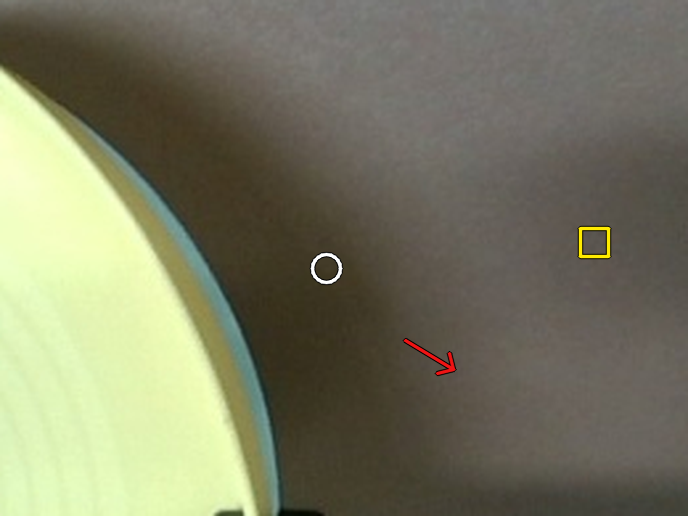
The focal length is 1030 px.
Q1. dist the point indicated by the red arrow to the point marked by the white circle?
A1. 2.9 centimetres

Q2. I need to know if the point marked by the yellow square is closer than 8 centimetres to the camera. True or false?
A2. false

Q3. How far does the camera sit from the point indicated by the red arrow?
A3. 18.6 centimetres

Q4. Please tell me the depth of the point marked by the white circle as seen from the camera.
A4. 19.0 centimetres

